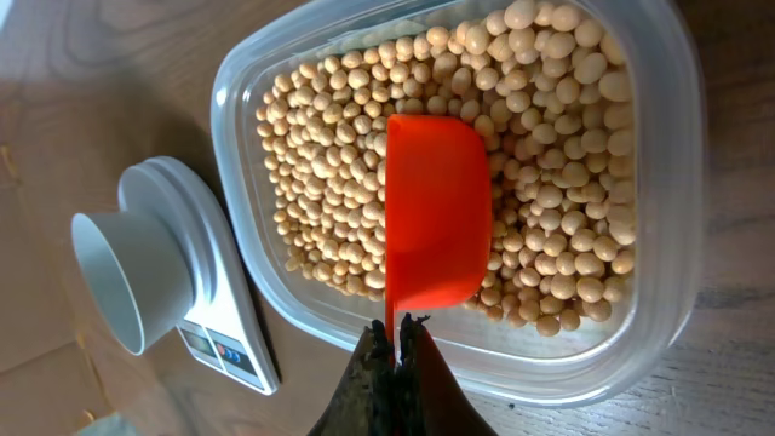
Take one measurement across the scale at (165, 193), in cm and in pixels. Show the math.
Actual size: about 22.3 cm
Edges: (148, 160), (256, 390)
Apparent size = sqrt((256 - 148)^2 + (390 - 160)^2) = 254 px
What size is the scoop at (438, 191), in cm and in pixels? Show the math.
Actual size: about 5.4 cm
Edges: (438, 116), (438, 308)
Apparent size = 308 - 116 = 192 px
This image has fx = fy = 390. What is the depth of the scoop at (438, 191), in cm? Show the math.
Distance from the camera = focal length * actual size / apparent size = 390 * 5.4 / 192 = 11.0 cm
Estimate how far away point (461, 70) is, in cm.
11.3
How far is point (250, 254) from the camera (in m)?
0.173
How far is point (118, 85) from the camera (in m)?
0.382
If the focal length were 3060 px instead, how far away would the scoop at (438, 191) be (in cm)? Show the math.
Distance from the camera = focal length * actual size / apparent size = 3060 * 5.4 / 192 = 86.1 cm
